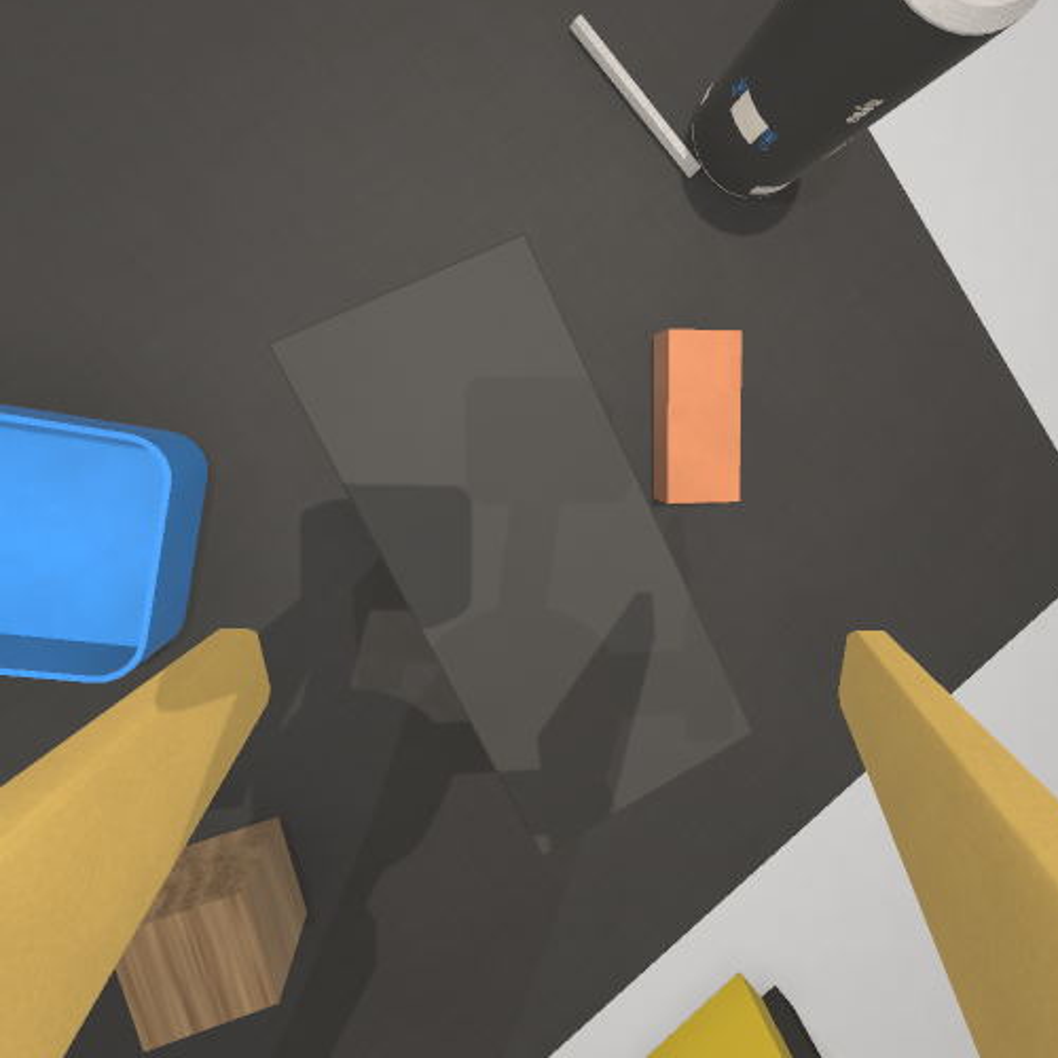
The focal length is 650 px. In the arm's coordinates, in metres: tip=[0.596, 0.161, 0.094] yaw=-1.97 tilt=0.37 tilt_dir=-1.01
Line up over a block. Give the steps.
Block: at (697, 415)
Going straight down, the gripper lands at: (510, 550)
Gap right in the image ≈ 0.082 m
Gap up in the image ≈ 0.043 m
Image right, in the arm's axes = (cos(yaw), sin(yaw)) = (cos(-1.97), sin(-1.97)) = (-0.389, -0.921)
Image up, in the arm's axes = (-sin(yaw), cos(yaw)) = (0.921, -0.389)
Move = gap right × image right + gap up × image up = 0.082 × (-0.389, -0.921) + 0.043 × (0.921, -0.389) = (0.008, -0.092) m
Goal = tip + move = (0.596, 0.161) + (0.008, -0.092) = (0.604, 0.069) m
Length of the move = √(0.008² + (-0.092)²) = 0.092 m
Lined up already (within 0.02 m)? 0.092 ≥ 0.02, so no
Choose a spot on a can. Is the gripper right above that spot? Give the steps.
Can: at (877, 17)
Going straight down, the gripper lands at: (510, 550)
Gap right in the image ≈ 0.094 m
Gap up in the image ≈ 0.146 m
Image right, in the arm's axes = (cos(yaw), sin(yaw)) = (cos(-1.97), sin(-1.97)) = (-0.389, -0.921)
Image up, in the arm's axes = (-sin(yaw), cos(yaw)) = (0.921, -0.389)
Move = gap right × image right + gap up × image up = 0.094 × (-0.389, -0.921) + 0.146 × (0.921, -0.389) = (0.098, -0.143) m
Goal = tip + move = (0.596, 0.161) + (0.098, -0.143) = (0.694, 0.018) m
Length of the move = √(0.098² + (-0.143)²) = 0.173 m
Lined up (within 0.02 m)? 0.173 ≥ 0.02, so no
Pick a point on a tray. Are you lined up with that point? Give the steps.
Tray: at (94, 542)
Going straight down, the gripper lands at: (510, 550)
Gap right in the image ≈ -0.152 m
Gap up in the image ≈ -0.005 m
Image right, in the arm's axes = (cos(yaw), sin(yaw)) = (cos(-1.97), sin(-1.97)) = (-0.389, -0.921)
Image up, in the arm's axes = (-sin(yaw), cos(yaw)) = (0.921, -0.389)
Move = gap right × image right + gap up × image up = -0.152 × (-0.389, -0.921) + (-0.005) × (0.921, -0.389) = (0.055, 0.142) m
Goal = tip + move = (0.596, 0.161) + (0.055, 0.142) = (0.651, 0.303) m
Length of the move = √(0.055² + 0.142²) = 0.152 m
Lined up (within 0.02 m)? 0.152 ≥ 0.02, so no
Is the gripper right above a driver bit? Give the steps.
Driver bit: at (633, 96)
Going straight down, the gripper lands at: (510, 550)
Gap right in the image ≈ 0.058 m
Gap up in the image ≈ 0.175 m
Image right, in the arm's axes = (cos(yaw), sin(yaw)) = (cos(-1.97), sin(-1.97)) = (-0.389, -0.921)
Image up, in the arm's axes = (-sin(yaw), cos(yaw)) = (0.921, -0.389)
Move = gap right × image right + gap up × image up = 0.058 × (-0.389, -0.921) + 0.175 × (0.921, -0.389) = (0.139, -0.121) m
Goal = tip + move = (0.596, 0.161) + (0.139, -0.121) = (0.735, 0.040) m
Length of the move = √(0.139² + (-0.121)²) = 0.184 m
Lined up (within 0.02 m)? 0.184 ≥ 0.02, so no
